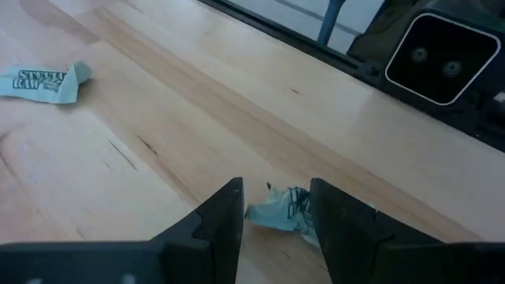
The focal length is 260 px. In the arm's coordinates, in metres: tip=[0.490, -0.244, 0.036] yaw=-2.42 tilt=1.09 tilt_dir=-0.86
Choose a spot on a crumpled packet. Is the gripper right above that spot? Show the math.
Crumpled packet: pixel (280, 211)
Where the gripper would land: (278, 188)
Gap right in the picture ≈ 0.001 m
Gap up in the picture ≈ -0.010 m
Picture right, in the arm's axes = (cos(yaw), sin(yaw)) = (cos(-2.42), sin(-2.42)) = (-0.751, -0.661)
Picture up, in the arm's axes = (-sin(yaw), cos(yaw)) = (0.661, -0.751)
Move = gap right · picture right + gap up · picture up = 0.001 · (-0.751, -0.661) + (-0.010) · (0.661, -0.751) = (-0.007, 0.007) m
Goal = tip + move = (0.490, -0.244) + (-0.007, 0.007) = (0.483, -0.237) m
Distance to move = √((-0.007)² + 0.007²) = 0.010 m
Lined up (within 0.02 m)? 0.010 < 0.02, so yes
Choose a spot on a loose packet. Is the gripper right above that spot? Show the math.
Loose packet: pixel (44, 80)
Where the gripper would land: (278, 188)
Gap right in the picture ≈ -0.137 m
Gap up in the picture ≈ 0.071 m
Picture right, in the arm's axes = (cos(yaw), sin(yaw)) = (cos(-2.42), sin(-2.42)) = (-0.751, -0.661)
Picture up, in the arm's axes = (-sin(yaw), cos(yaw)) = (0.661, -0.751)
Move = gap right · picture right + gap up · picture up = -0.137 · (-0.751, -0.661) + 0.071 · (0.661, -0.751) = (0.150, 0.037) m
Goal = tip + move = (0.490, -0.244) + (0.150, 0.037) = (0.640, -0.207) m
Distance to move = √(0.150² + 0.037²) = 0.154 m
Lined up (within 0.02 m)? 0.154 ≥ 0.02, so no
